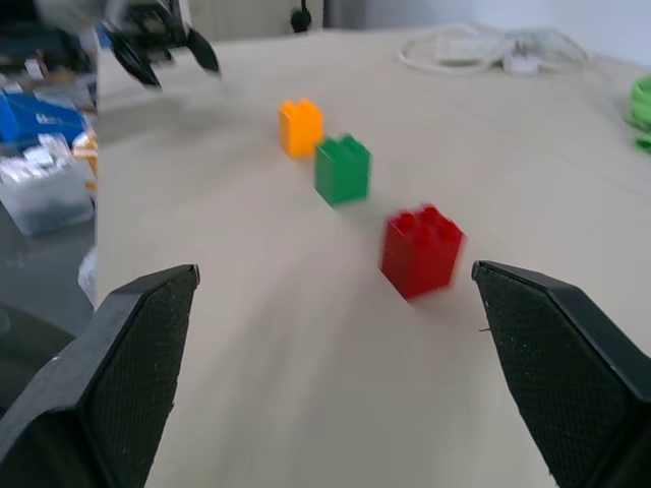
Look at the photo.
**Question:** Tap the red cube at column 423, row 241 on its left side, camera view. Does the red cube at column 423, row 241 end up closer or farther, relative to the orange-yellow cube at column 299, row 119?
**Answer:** Farther.

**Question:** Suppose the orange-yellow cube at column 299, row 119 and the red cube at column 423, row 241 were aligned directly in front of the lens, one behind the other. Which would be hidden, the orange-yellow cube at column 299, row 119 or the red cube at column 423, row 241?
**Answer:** The orange-yellow cube.

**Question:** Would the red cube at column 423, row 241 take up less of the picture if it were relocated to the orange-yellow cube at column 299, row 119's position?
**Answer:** Yes.

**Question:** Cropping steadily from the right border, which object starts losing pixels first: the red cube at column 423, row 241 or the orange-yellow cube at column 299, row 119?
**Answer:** The red cube.

